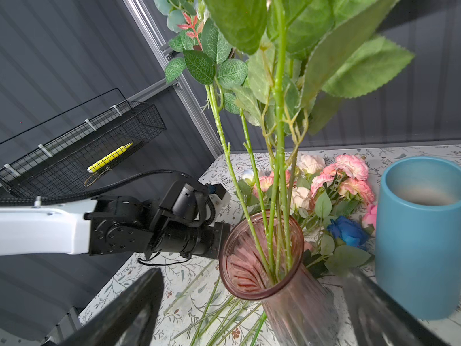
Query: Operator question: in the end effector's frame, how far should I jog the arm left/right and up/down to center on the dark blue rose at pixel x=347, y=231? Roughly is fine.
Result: Move the gripper 16 cm to the right and 16 cm down.
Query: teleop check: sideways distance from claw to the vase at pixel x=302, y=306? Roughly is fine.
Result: Something like 6 cm to the right.
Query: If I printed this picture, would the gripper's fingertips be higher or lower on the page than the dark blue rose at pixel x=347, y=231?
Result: In the picture, the gripper's fingertips appear lower than the dark blue rose at pixel x=347, y=231.
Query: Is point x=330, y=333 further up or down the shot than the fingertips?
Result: Point x=330, y=333 is further down in the shot.
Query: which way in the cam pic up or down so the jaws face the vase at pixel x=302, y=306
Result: Down in the wrist-cam view.
